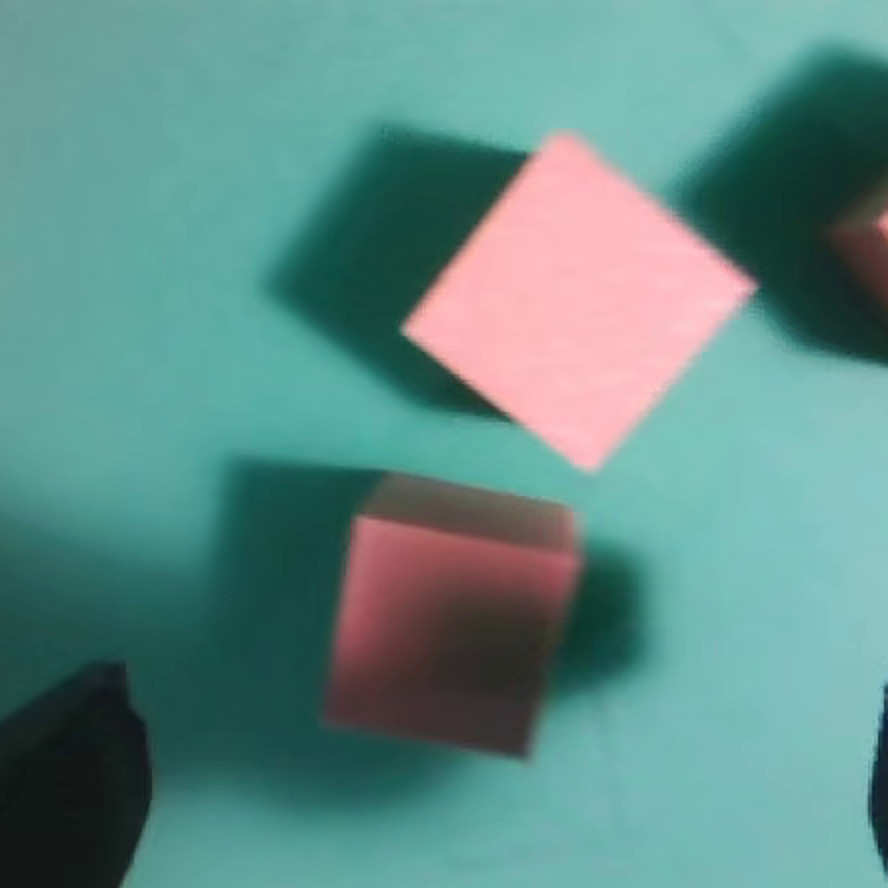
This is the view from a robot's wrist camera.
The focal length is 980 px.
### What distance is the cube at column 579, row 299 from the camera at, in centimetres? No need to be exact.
12

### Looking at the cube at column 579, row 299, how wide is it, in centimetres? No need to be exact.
3

